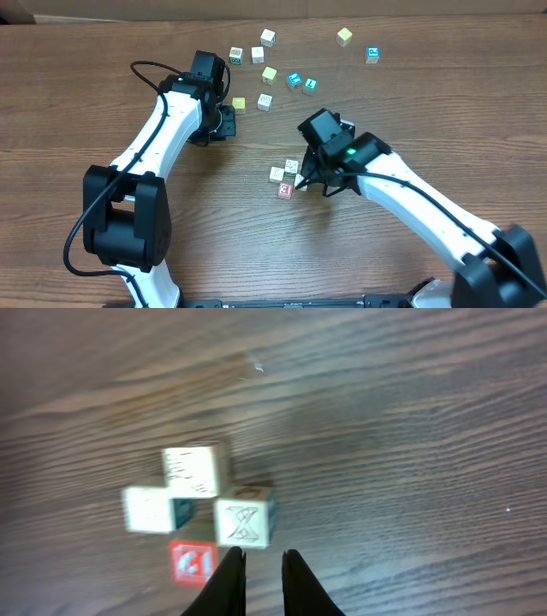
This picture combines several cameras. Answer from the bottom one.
> So how far away from us is pixel 285,410 in this picture, in mm?
177 mm
> What distance separates pixel 40,332 from the camera, in mm?
201 mm
> i need the depth for the X-printed cube seen at 245,520
Give it in mm.
164 mm
> Roughly how far is pixel 197,554 from the X-printed cube seen at 245,520 in the actual scene, in mm?
40 mm
> Which is nearer to us in this shot, pixel 255,592 or pixel 197,554?
Pixel 197,554
> How far is pixel 506,587 from where the picture was taken, in mm?
172 mm
> What's the camera depth reading for pixel 199,424, in mm?
190 mm
